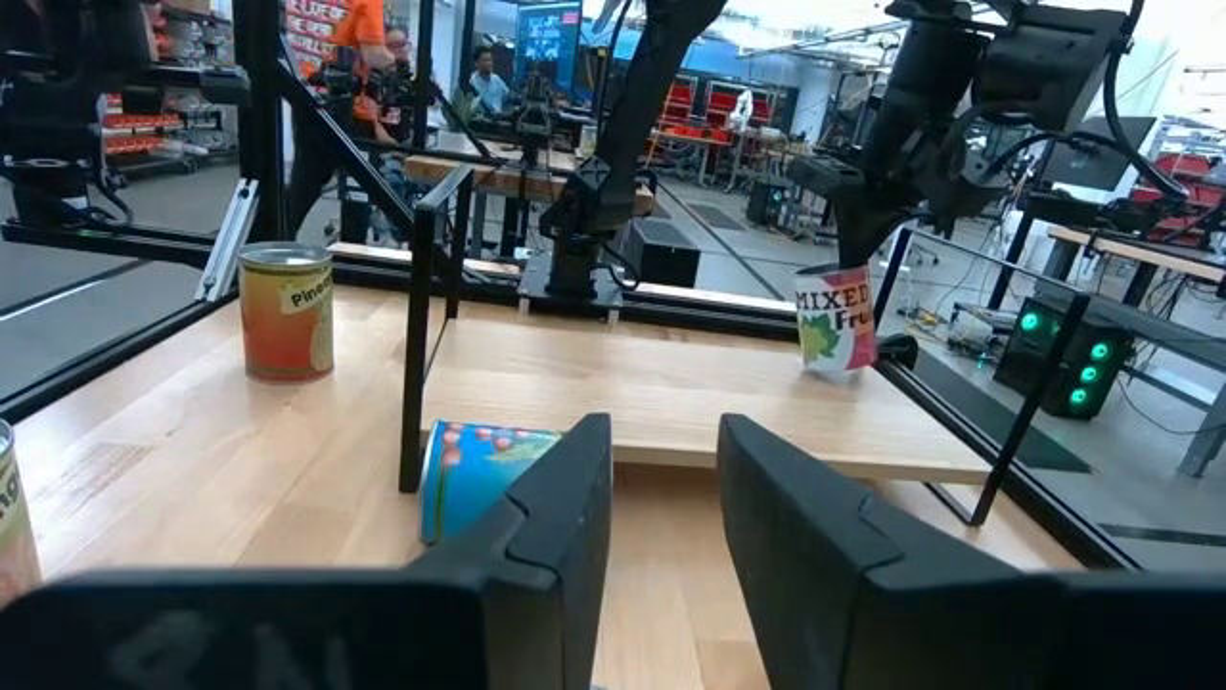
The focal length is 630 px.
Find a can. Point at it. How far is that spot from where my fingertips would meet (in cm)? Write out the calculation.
Where the fingertips would meet: pixel (676, 454), depth ≈ 10.9 cm
Can: pixel (288, 267), depth ≈ 45.9 cm
Ahead = object depth - fingertip depth = 45.9 - 10.9 = 35.0 cm
Right of the fingertips ≈ -25.2 cm
Down from the fingertips ≈ -7.8 cm
Straight-line distance = √(ahead² + right² + down²) = √(35.0² + (-25.2)² + (-7.8)²) = 43.8 cm
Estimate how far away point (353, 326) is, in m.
0.622
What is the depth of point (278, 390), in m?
0.484
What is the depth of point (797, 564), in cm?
7.3
